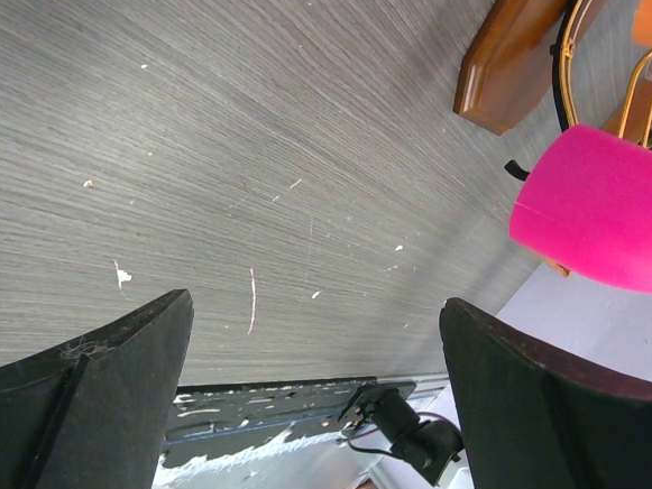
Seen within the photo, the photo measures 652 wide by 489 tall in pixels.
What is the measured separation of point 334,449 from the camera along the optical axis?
74.0 centimetres

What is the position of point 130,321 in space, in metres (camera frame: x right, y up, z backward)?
(-0.048, -0.019, -0.108)

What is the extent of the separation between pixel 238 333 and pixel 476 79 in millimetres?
286

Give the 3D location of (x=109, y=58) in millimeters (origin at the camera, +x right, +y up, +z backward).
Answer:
(-96, 83, -193)

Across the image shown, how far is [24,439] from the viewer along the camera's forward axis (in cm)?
6.3

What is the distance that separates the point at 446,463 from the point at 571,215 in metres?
0.485

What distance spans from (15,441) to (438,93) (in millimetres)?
350

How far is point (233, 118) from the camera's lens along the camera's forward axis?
9.84 inches

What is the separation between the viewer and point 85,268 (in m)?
0.248

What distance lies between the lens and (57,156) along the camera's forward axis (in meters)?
0.204

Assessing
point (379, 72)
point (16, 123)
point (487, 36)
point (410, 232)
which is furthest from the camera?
point (410, 232)

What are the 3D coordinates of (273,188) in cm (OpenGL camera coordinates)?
(-3.6, 3.8, -30.1)

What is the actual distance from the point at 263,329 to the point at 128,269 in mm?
157

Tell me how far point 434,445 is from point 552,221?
478 millimetres

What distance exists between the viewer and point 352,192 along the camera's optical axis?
0.358 meters

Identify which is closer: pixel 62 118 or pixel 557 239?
pixel 62 118

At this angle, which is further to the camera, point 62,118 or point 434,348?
point 434,348

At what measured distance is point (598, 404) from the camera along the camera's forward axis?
0.064 metres

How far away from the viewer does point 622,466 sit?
60 mm

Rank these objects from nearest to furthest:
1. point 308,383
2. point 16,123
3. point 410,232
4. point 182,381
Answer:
point 16,123, point 182,381, point 410,232, point 308,383

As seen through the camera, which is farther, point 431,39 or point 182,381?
point 182,381

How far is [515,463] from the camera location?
89mm

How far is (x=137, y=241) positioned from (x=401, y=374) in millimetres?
568
